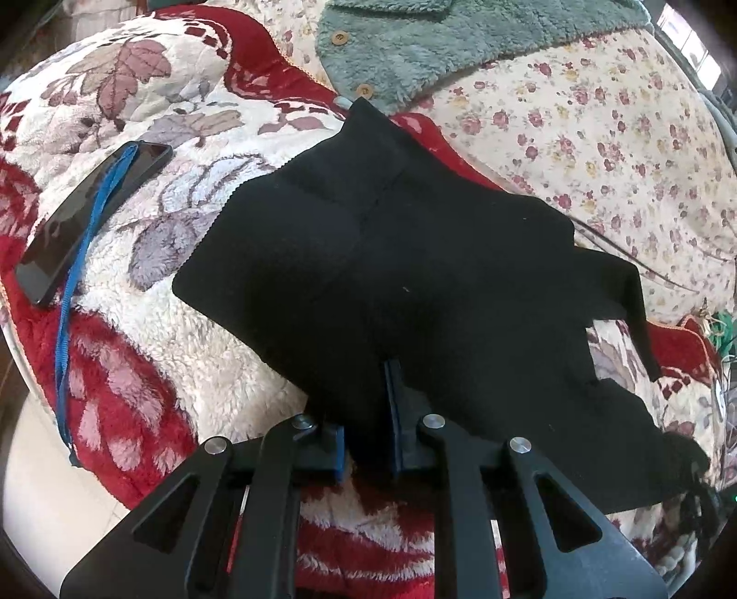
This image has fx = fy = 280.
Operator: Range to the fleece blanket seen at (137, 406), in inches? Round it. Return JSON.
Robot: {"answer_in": 4}
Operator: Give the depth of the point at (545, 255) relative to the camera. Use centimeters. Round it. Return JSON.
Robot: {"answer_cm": 22}
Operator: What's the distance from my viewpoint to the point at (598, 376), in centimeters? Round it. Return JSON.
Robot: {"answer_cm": 19}
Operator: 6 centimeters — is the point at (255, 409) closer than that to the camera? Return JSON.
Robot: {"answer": false}
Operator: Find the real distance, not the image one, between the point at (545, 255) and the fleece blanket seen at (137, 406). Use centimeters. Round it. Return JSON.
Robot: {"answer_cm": 31}
